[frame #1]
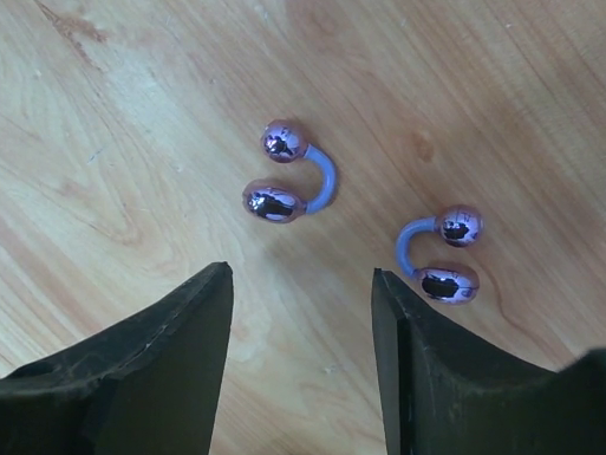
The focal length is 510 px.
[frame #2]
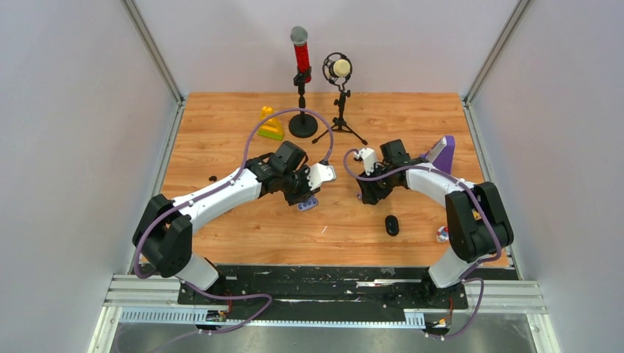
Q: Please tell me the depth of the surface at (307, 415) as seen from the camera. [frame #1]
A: The camera is 0.188 m from the surface at (307, 415).
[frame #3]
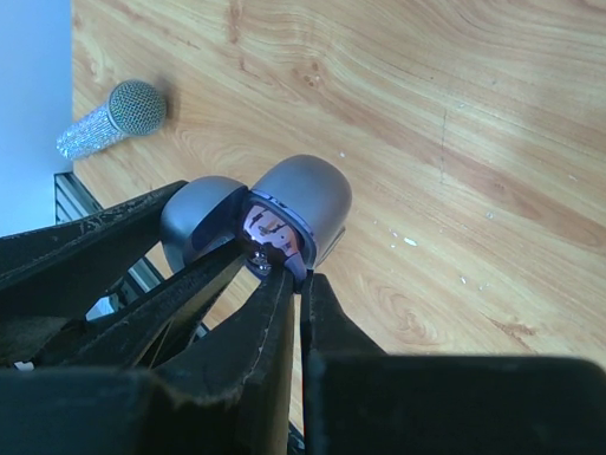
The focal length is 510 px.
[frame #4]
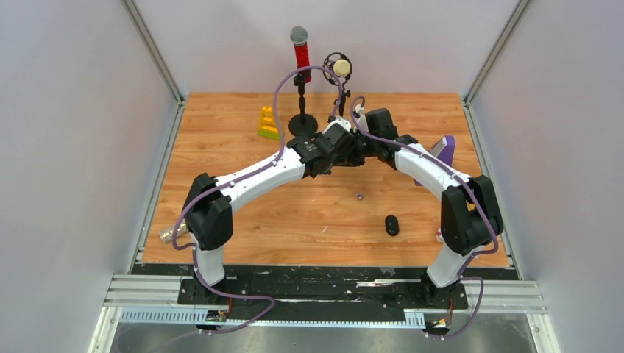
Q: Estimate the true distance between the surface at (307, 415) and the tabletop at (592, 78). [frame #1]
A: Somewhere around 0.144 m.
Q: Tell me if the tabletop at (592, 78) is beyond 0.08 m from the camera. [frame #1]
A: Yes
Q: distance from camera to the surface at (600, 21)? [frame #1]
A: It's roughly 0.127 m from the lens.
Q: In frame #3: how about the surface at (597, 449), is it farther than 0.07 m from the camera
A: No
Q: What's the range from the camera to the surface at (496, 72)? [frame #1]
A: Looks like 0.136 m.
